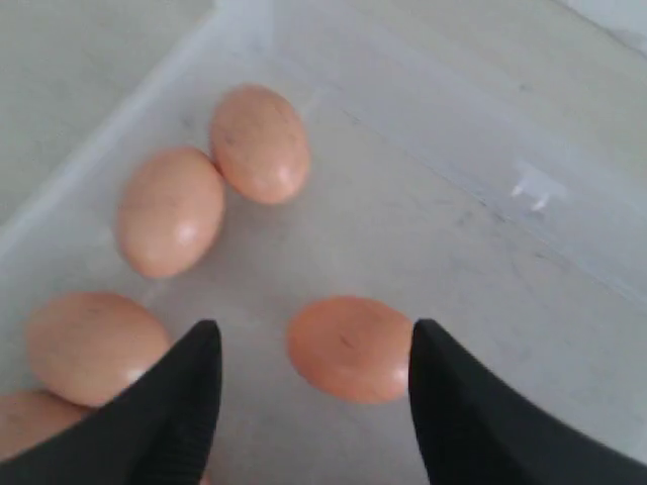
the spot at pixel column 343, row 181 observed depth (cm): 26
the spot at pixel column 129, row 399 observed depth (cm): 8
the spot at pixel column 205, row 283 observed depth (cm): 24
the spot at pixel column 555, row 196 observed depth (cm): 26
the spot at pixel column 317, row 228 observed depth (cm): 25
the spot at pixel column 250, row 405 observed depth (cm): 22
